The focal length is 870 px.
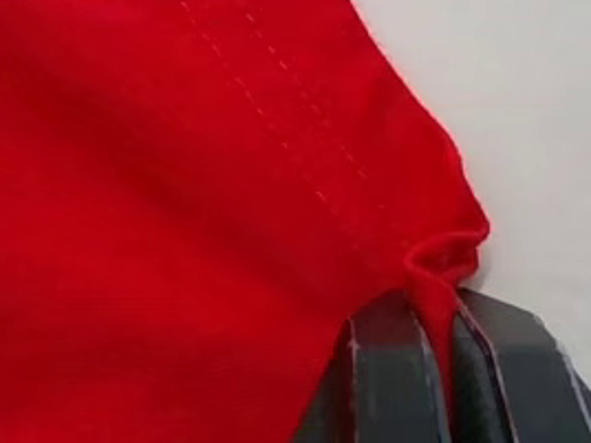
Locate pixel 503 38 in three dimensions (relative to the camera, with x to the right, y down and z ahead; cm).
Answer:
(2.8, -2.4, 11.4)

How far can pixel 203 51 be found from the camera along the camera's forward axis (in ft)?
0.369

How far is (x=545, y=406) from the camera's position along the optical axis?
67mm

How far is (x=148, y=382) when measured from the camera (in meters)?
0.101

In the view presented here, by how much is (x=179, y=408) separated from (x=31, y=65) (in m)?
0.048

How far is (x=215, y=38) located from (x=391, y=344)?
55 millimetres

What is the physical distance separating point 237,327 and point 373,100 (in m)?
0.033

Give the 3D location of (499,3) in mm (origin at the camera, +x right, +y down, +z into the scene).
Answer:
(27, -29, 115)

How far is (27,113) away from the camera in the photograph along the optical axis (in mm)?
113

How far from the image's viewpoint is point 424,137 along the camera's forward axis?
0.347 feet

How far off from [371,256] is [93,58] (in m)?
0.044

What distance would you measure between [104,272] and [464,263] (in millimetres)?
43

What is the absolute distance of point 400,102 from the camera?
0.355ft

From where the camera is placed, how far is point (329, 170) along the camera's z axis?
10.5cm

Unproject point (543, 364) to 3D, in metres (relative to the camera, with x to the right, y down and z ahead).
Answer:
(0.021, 0.012, 0.071)

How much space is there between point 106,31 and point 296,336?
1.82 inches

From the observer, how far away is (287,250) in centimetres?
10.3

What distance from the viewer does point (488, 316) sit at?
81 mm
